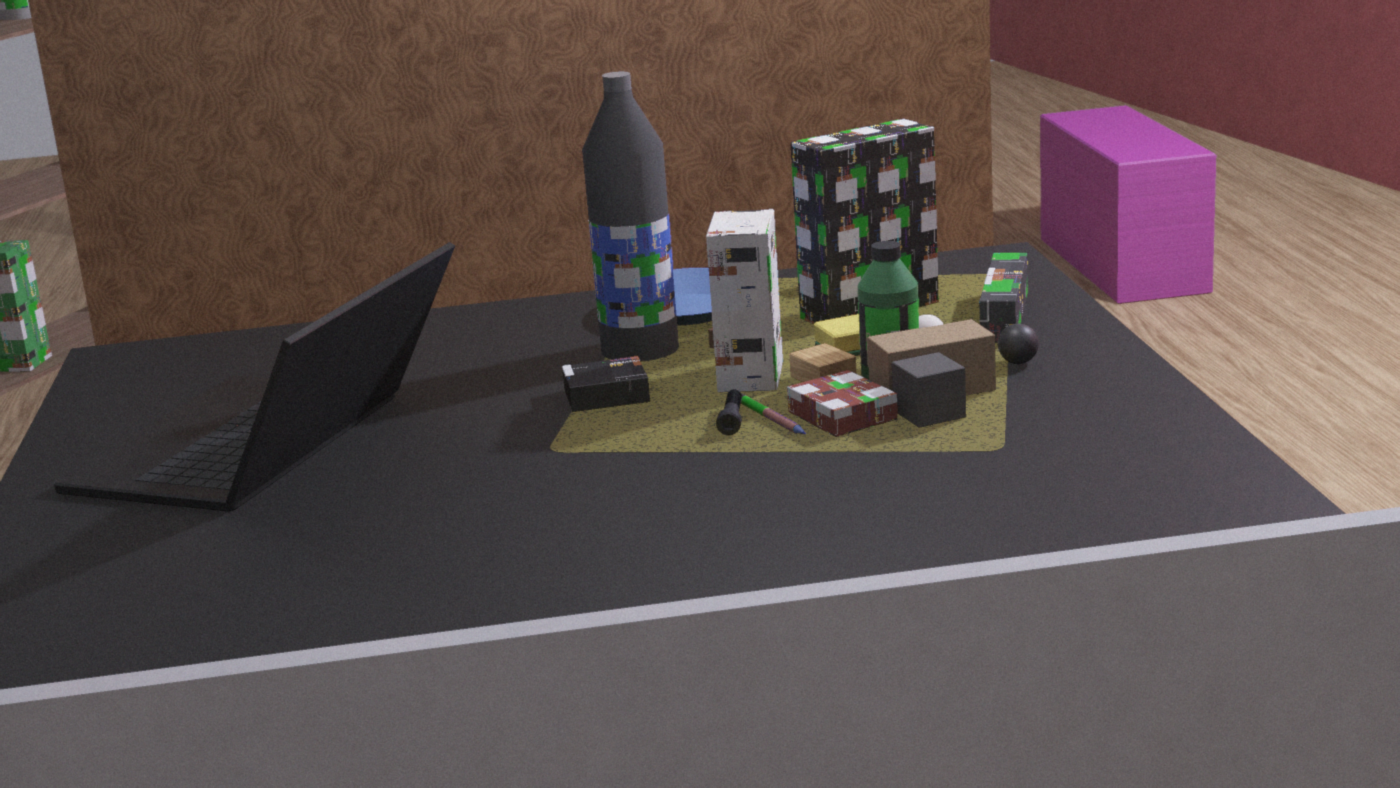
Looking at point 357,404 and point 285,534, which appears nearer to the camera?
point 285,534

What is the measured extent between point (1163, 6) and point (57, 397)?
4200mm

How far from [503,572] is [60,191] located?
4.443ft

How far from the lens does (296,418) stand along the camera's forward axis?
177.7 centimetres

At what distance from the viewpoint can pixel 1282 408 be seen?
3.41 meters

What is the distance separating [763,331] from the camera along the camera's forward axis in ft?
6.34

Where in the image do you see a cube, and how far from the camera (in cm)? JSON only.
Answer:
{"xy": [929, 389], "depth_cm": 181.9}

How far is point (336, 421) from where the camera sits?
1.89 meters

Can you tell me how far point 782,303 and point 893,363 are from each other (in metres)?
0.40

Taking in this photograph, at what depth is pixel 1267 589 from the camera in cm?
123.7

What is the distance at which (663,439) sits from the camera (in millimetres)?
1848

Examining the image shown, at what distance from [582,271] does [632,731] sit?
4.524 feet

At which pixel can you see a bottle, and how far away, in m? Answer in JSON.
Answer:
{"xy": [885, 298], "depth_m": 1.919}

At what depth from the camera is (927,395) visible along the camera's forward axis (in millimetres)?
1820

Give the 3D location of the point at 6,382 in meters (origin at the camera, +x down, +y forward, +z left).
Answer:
(-0.016, 2.593, 0.960)

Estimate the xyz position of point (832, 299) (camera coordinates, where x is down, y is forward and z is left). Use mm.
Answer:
(-106, 2110, -149)

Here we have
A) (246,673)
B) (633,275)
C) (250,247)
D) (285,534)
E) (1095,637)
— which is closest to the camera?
(246,673)

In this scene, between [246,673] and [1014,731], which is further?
[1014,731]

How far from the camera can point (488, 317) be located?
2260mm
